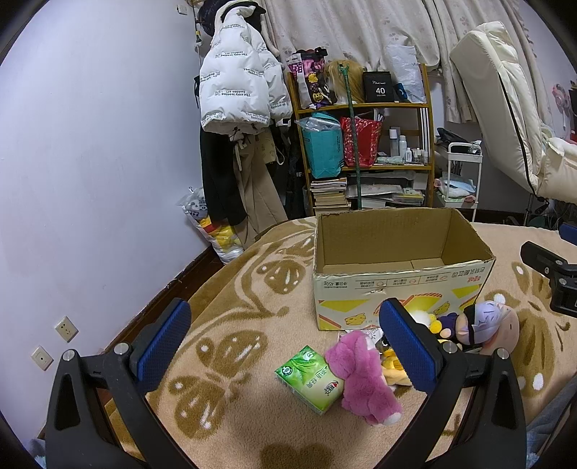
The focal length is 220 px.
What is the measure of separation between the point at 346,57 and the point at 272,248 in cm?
117.8

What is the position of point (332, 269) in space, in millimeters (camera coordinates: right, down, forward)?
(84, 61, 392)

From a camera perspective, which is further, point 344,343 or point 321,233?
point 321,233

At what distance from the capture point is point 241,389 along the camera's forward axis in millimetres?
229

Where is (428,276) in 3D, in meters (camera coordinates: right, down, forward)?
(0.161, 0.046, 0.210)

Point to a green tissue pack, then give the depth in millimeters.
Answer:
(309,378), 208 millimeters

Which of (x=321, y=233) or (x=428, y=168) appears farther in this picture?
(x=428, y=168)

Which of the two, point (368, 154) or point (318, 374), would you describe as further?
point (368, 154)

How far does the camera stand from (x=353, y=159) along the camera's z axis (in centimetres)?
102.8

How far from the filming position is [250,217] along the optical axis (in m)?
1.185

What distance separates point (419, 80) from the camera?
0.735 meters

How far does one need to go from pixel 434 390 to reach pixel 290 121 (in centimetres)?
116.5

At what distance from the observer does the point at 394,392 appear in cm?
19.0

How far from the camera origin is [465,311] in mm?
192

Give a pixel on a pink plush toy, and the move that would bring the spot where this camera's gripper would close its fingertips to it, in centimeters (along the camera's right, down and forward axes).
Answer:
(360, 375), offset (7.4, 10.1, 4.6)

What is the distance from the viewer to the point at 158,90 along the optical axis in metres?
0.857

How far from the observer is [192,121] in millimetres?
1102

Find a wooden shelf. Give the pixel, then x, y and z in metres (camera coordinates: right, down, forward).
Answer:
(391,167), at (0.536, -0.341, 0.998)

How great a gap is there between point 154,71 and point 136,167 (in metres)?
0.565

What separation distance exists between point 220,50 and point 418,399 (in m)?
1.158
